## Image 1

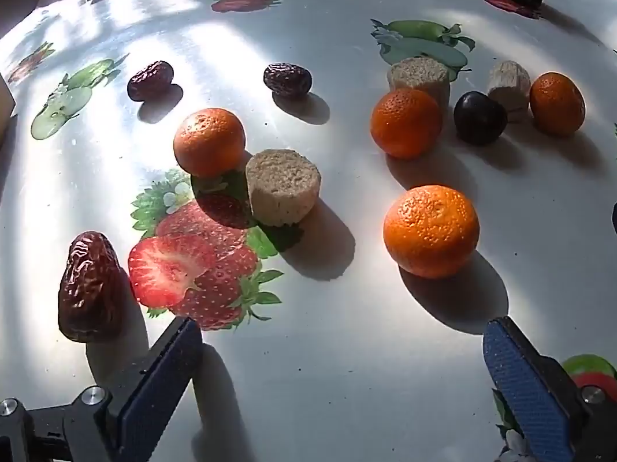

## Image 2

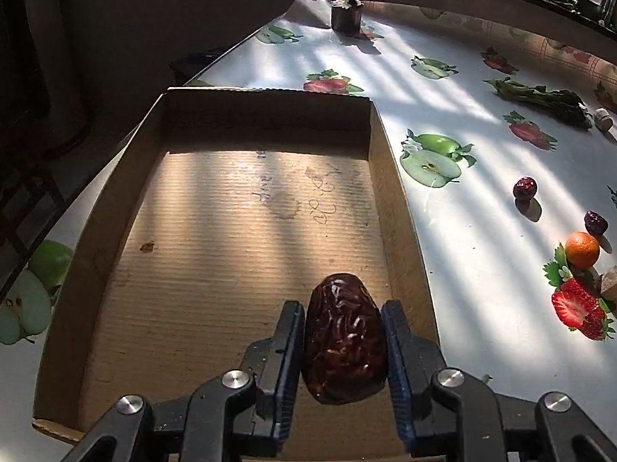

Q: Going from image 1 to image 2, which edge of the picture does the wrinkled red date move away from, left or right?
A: left
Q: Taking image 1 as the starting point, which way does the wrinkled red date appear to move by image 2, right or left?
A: right
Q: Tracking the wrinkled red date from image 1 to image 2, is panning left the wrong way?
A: yes
